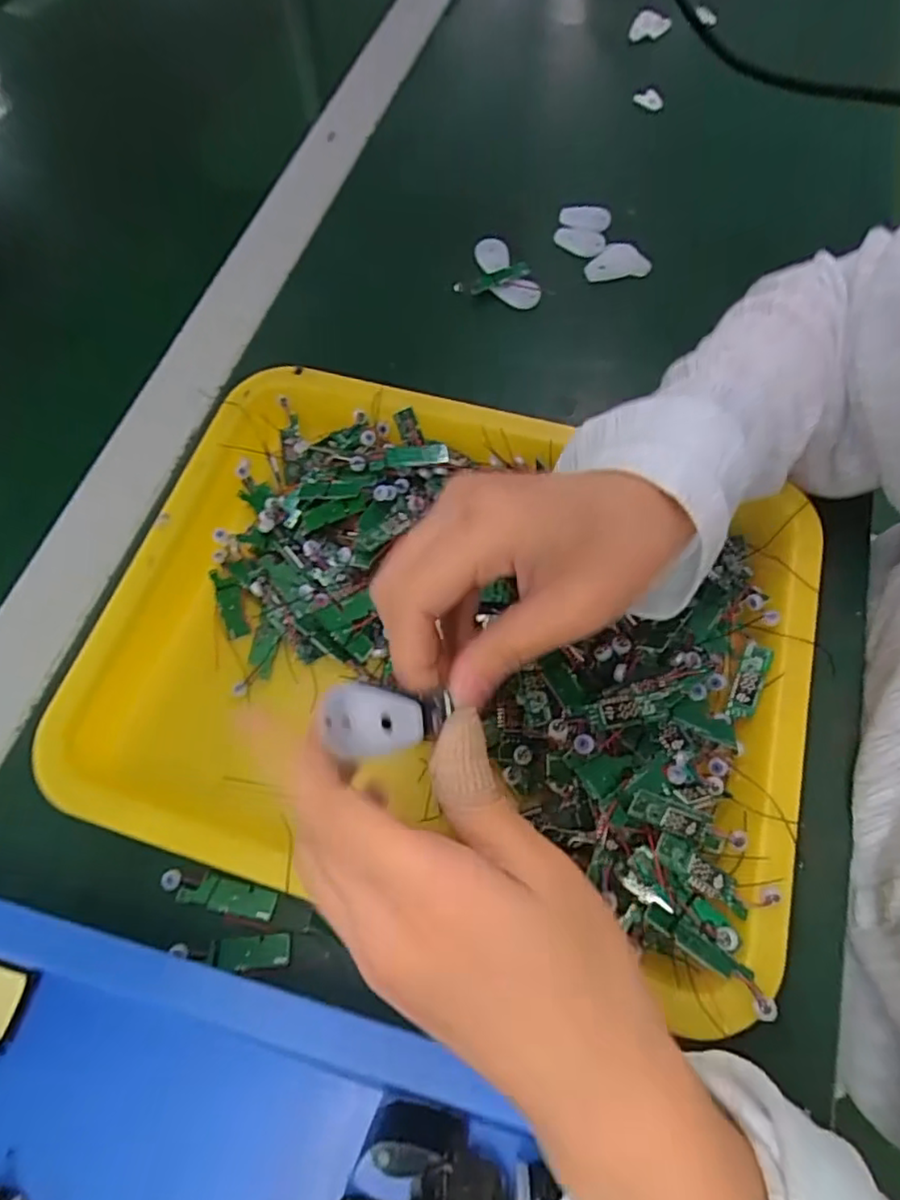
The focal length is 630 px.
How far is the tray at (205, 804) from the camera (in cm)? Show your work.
Endpoints: (58, 687), (789, 950)
True size ~ 38.3 cm
Apparent size = sqrt((789 - 58)**2 + (950 - 687)**2) = 777 px
Depth = focal length * true size / apparent size = 630 * 38.3 / 777 = 31.1 cm
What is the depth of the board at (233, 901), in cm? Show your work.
Endpoints: (179, 884), (275, 910)
True size ~ 4.4 cm
Apparent size = sqrt((275 - 179)**2 + (910 - 884)**2) = 99 px
Depth = focal length * true size / apparent size = 630 * 4.4 / 99 = 28.0 cm
